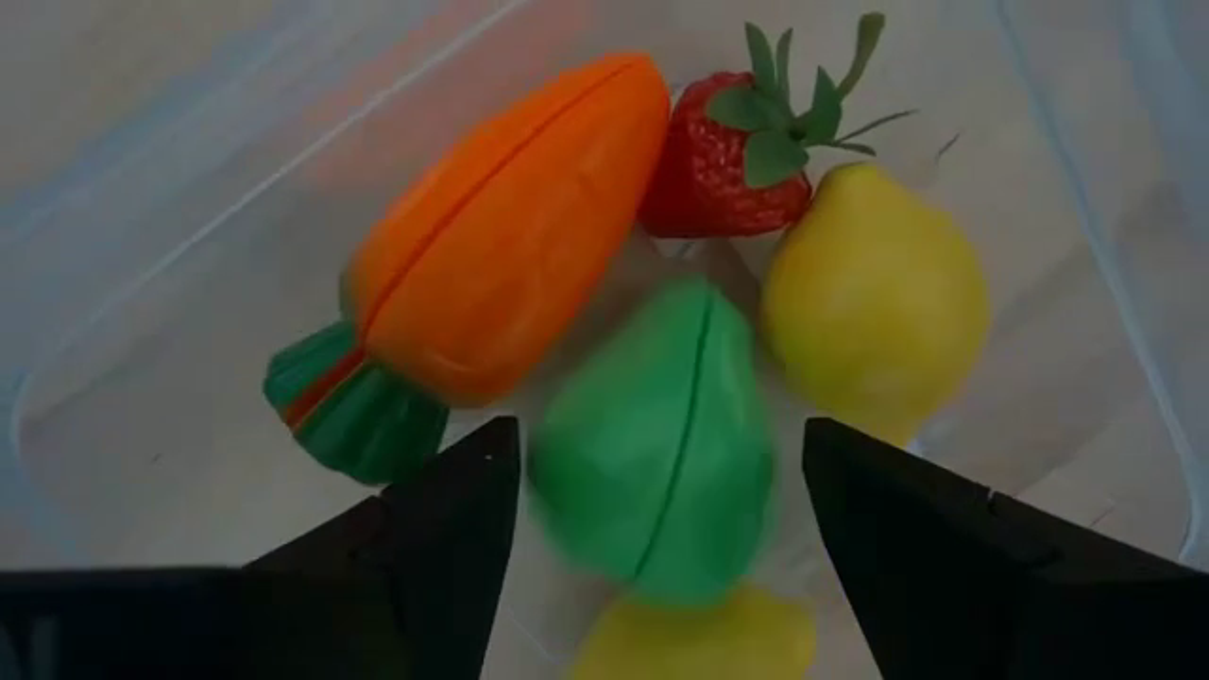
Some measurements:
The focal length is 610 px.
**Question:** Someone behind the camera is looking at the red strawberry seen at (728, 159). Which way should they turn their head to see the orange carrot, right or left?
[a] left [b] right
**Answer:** [a] left

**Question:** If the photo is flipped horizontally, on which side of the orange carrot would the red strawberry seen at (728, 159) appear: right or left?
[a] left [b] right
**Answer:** [a] left

